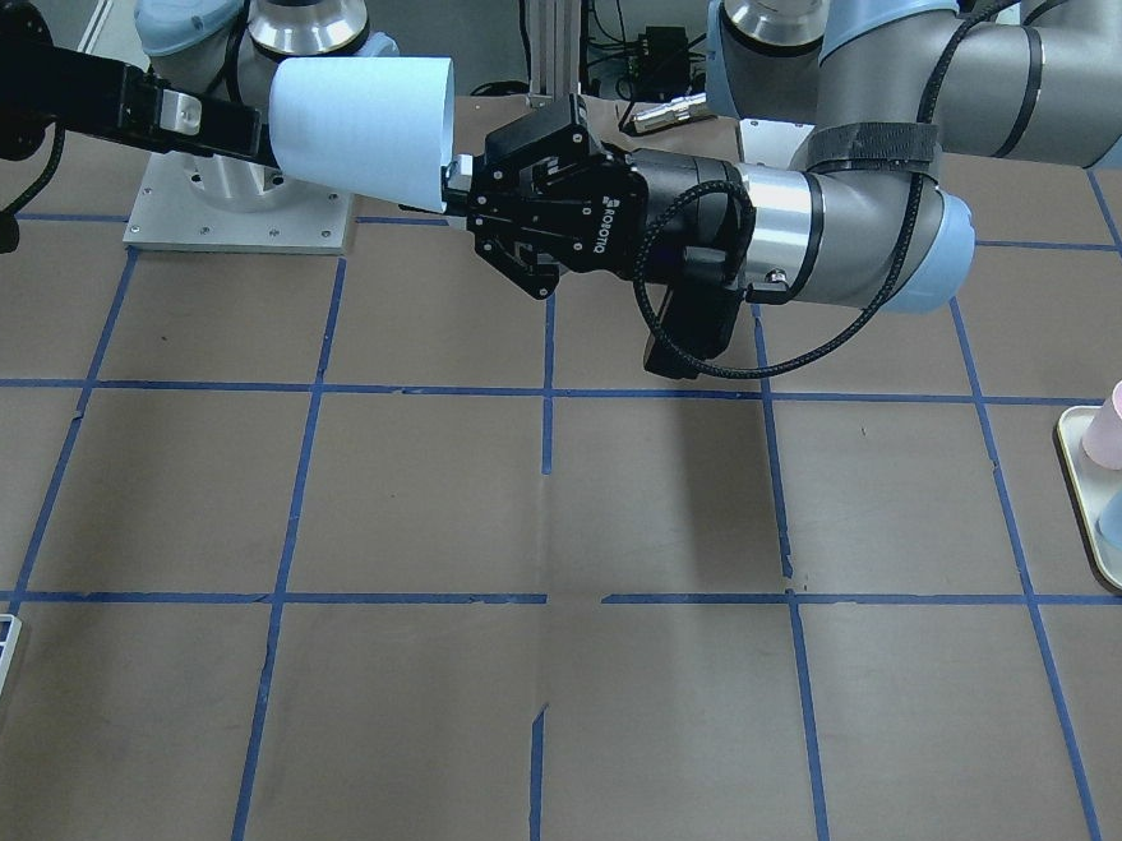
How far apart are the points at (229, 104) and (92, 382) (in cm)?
66.8
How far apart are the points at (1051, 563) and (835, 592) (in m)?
0.229
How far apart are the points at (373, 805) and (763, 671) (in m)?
0.364
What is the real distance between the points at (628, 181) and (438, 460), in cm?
49.2
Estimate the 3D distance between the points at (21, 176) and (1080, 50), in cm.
115.5
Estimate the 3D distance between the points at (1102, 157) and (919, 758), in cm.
51.7
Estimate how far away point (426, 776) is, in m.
0.766
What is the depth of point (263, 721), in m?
0.780
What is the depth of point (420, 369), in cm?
97.9
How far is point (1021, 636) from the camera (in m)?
0.859
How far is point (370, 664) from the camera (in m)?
0.814
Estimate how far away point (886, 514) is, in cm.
91.2
